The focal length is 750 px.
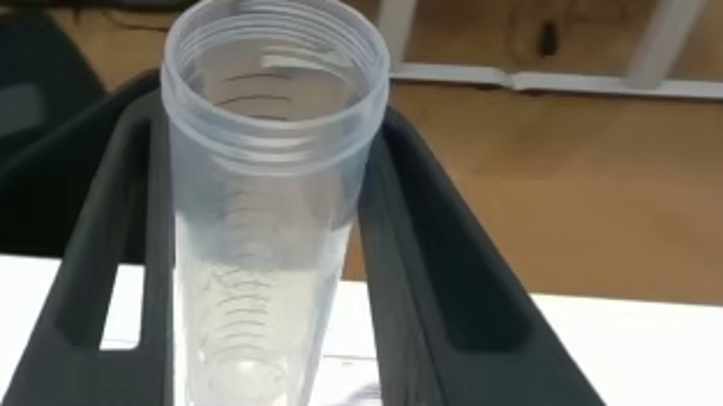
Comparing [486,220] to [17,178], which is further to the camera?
[486,220]

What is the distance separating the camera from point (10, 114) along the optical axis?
0.562 m

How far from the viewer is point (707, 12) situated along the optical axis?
225.0 centimetres

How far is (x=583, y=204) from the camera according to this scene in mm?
1605

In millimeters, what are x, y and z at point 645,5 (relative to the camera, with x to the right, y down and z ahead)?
(769, -553, 2238)

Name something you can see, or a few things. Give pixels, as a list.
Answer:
- nearly empty test tube (271,314)

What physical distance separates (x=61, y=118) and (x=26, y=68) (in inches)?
5.39

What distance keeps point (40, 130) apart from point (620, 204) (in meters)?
1.302

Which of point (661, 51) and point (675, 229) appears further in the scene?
point (661, 51)

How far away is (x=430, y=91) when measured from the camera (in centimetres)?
179.9

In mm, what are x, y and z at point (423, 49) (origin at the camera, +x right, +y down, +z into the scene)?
(149, -386, 1920)

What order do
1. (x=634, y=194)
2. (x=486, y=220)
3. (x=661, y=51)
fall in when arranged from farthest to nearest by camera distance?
(x=661, y=51)
(x=634, y=194)
(x=486, y=220)

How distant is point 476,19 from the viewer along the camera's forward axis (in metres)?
2.067

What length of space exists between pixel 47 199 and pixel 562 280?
106.6 centimetres

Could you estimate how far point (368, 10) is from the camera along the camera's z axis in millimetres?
2023

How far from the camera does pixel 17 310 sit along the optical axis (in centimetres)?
38.1

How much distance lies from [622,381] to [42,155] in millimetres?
422

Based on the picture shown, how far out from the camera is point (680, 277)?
1.508m
